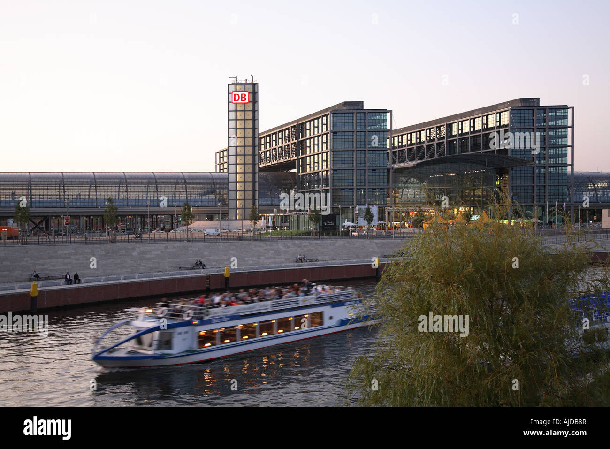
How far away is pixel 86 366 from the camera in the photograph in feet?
86.8

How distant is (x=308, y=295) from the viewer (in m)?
35.3

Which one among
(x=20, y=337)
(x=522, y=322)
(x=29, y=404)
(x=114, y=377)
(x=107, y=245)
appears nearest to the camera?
(x=522, y=322)

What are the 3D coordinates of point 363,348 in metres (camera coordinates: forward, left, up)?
(30.86, -3.50, -7.42)

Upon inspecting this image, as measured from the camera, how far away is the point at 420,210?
1592 cm

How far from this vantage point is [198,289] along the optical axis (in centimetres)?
5100

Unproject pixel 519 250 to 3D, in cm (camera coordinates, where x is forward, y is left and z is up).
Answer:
(1218, -507, -62)

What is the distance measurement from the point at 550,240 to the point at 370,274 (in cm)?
4366

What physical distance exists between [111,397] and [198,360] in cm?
625

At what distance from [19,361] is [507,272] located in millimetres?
25601

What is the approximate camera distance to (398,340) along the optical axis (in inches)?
512

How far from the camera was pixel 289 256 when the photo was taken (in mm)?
65875

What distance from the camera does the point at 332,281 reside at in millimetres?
58375

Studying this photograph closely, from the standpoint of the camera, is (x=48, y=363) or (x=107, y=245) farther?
(x=107, y=245)

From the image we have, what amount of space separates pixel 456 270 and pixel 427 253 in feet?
4.35

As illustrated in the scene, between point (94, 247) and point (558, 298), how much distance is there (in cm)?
5350

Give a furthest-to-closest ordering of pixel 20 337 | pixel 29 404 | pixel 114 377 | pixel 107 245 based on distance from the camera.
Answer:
pixel 107 245 → pixel 20 337 → pixel 114 377 → pixel 29 404

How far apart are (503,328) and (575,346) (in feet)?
6.53

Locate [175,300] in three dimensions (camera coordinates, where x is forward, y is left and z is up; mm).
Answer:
(44156, 11078, -6555)

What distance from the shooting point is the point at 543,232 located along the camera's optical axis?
15219mm

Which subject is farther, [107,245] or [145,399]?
[107,245]

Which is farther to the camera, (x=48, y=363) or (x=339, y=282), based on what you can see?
(x=339, y=282)

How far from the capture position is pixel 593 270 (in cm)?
1292
